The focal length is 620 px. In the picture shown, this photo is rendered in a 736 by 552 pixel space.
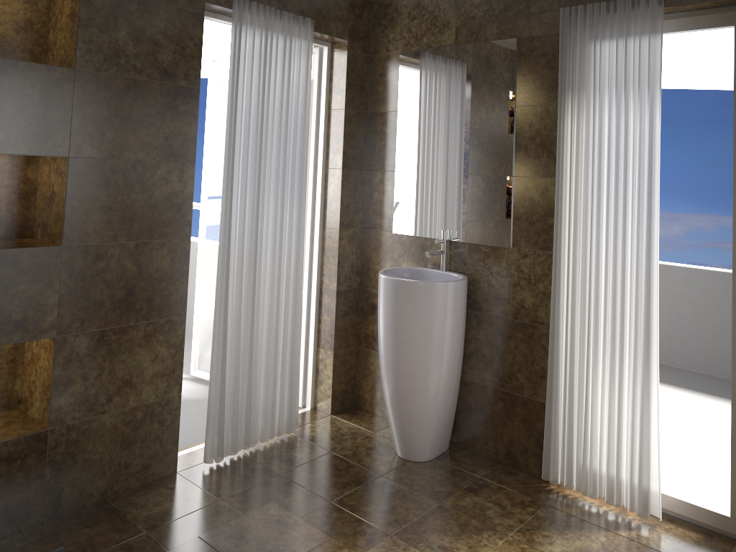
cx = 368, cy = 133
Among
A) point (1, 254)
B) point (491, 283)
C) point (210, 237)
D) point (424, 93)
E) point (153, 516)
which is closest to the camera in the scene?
point (1, 254)

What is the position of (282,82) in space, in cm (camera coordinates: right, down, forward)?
(-45, -27, 329)

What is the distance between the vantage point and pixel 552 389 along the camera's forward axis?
9.51 ft

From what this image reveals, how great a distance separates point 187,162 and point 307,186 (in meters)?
1.04

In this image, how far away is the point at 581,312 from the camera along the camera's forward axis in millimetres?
2832

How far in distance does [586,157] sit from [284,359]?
1852mm

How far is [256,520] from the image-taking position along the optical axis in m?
2.29

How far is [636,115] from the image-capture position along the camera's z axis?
2.77 meters

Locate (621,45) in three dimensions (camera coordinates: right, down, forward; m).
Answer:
(1.15, -0.40, 2.82)

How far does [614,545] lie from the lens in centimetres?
244

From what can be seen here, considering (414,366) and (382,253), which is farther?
(382,253)

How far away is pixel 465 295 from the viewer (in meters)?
3.13

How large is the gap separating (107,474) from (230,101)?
1699 millimetres

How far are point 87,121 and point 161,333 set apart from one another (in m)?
1.01

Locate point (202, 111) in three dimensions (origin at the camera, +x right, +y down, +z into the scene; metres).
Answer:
(-4.86, -0.63, 18.23)

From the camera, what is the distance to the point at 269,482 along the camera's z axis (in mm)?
2804

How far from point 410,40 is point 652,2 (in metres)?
1.37

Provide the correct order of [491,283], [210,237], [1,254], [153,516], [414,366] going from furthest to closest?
[210,237]
[491,283]
[414,366]
[153,516]
[1,254]

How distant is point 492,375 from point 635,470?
29.5 inches

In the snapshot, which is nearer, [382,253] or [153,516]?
[153,516]

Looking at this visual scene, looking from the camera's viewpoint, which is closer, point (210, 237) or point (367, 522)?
point (367, 522)

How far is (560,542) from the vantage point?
8.01ft

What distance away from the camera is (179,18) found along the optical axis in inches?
114
